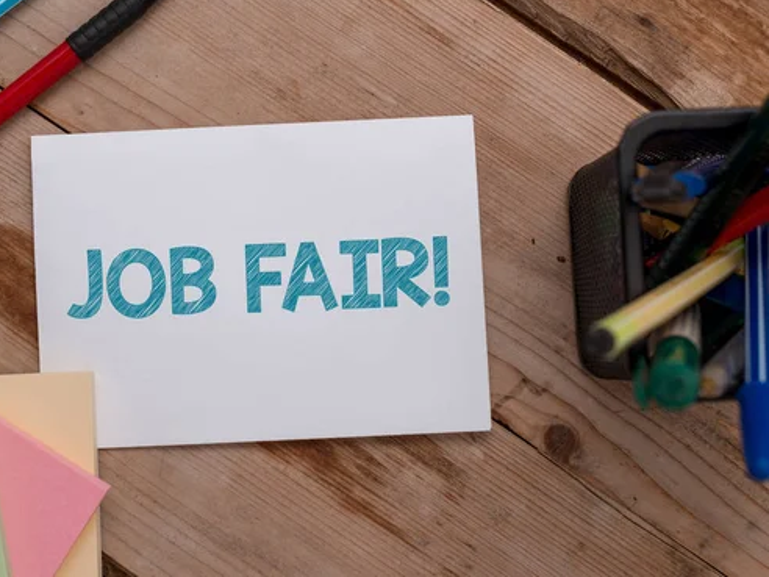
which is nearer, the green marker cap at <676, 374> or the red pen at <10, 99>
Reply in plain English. I'd say the green marker cap.
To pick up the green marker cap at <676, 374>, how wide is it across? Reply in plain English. 1.3 centimetres, roughly.
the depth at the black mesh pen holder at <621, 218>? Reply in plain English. Around 38.5 centimetres.
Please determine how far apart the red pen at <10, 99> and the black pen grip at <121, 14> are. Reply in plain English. approx 4.8 centimetres
